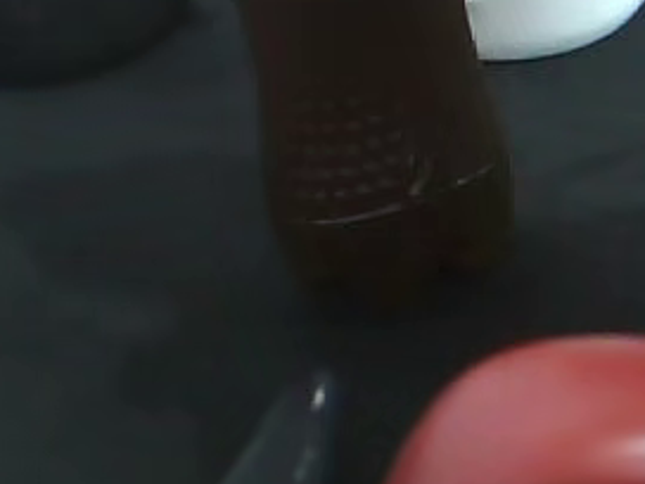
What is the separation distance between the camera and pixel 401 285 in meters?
0.27

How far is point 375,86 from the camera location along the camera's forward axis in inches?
9.44

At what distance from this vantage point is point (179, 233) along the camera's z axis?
31.4 cm

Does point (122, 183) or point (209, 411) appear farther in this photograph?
point (122, 183)

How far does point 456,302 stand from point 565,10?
119 mm

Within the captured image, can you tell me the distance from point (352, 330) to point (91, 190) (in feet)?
0.35

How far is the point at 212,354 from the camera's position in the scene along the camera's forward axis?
0.27 metres

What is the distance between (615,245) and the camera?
0.906ft

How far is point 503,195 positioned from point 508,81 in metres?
0.08

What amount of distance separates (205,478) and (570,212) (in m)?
0.11

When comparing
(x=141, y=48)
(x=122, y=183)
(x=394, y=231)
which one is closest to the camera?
(x=394, y=231)

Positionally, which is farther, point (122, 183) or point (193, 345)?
point (122, 183)

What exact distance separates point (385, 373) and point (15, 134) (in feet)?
0.58

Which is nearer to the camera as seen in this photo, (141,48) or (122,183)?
(122,183)

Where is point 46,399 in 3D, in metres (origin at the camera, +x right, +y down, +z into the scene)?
(-0.063, 0.036, 0.272)

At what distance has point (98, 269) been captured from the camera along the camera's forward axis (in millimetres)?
308

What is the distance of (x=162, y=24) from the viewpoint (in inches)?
16.21

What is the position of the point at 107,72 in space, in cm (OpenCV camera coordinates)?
(-7.4, -5.8, 40.0)

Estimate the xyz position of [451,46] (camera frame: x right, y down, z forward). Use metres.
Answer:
(0.028, -0.042, 0.246)

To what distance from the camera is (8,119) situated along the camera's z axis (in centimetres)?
38.5

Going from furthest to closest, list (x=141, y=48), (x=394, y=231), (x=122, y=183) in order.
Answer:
(x=141, y=48), (x=122, y=183), (x=394, y=231)

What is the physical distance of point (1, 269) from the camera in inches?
12.47

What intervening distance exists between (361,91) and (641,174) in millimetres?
93
